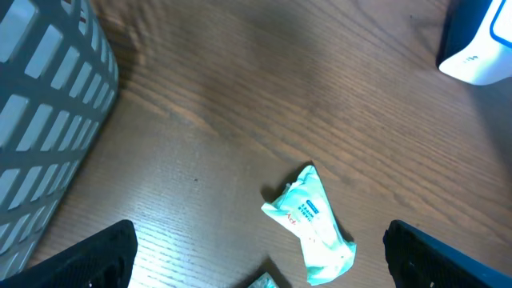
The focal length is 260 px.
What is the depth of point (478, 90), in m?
0.39
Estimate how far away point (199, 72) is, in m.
0.30
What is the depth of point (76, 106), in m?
0.17
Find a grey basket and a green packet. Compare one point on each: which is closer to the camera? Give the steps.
Grey basket: at (58, 60), depth ≈ 12.8 cm
Green packet: at (301, 211), depth ≈ 27.6 cm
Comparison: 12.8 < 27.6
Closer to the camera: grey basket
